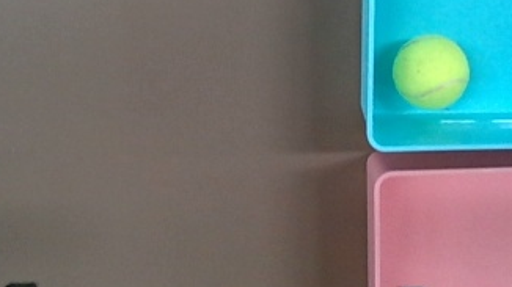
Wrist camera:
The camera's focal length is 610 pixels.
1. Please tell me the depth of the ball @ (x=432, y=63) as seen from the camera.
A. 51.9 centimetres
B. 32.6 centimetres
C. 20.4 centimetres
A.
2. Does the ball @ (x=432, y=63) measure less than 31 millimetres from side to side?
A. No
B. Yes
A.
